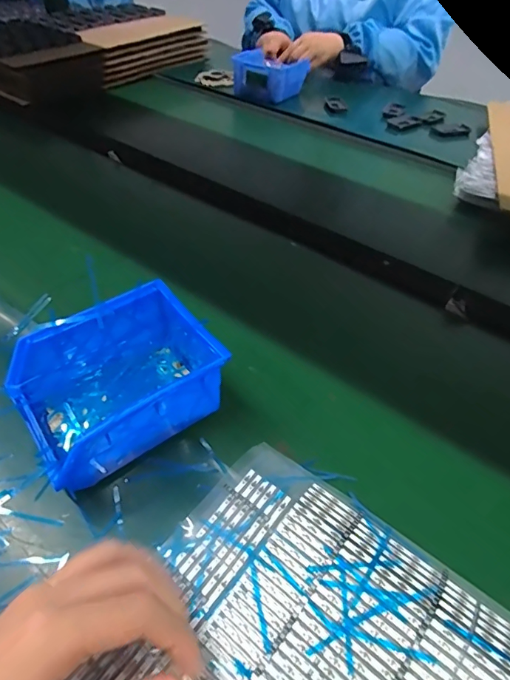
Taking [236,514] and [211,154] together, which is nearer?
[236,514]

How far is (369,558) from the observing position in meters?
0.292

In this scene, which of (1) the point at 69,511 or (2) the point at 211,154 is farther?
(2) the point at 211,154

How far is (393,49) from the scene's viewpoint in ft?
3.461

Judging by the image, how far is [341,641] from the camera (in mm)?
264

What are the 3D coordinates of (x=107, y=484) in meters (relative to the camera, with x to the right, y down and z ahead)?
(-0.108, 0.106, 0.330)

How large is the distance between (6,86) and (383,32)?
829mm

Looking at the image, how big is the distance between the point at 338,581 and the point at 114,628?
145 millimetres

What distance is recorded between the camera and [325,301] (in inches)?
22.99

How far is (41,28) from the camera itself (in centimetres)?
100.2

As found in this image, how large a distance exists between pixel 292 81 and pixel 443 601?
0.944m

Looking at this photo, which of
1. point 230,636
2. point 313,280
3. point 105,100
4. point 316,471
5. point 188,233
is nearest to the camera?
point 230,636

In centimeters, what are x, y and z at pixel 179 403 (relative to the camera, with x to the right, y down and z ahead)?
(-5.5, 4.7, 33.0)

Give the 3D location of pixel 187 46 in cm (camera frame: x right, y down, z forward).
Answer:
(-16.1, -69.7, 107.1)

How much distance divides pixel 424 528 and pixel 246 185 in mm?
576

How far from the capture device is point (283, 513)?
31.2 cm

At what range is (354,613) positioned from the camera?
27.4 cm

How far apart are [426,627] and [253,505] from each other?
0.413 feet

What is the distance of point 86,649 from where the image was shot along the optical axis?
0.191 metres

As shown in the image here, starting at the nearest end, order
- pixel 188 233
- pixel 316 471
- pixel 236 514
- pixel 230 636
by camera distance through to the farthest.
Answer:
1. pixel 230 636
2. pixel 236 514
3. pixel 316 471
4. pixel 188 233

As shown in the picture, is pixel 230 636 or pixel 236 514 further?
pixel 236 514

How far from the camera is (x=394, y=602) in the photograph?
10.81 inches

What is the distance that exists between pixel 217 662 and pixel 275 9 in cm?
142.5
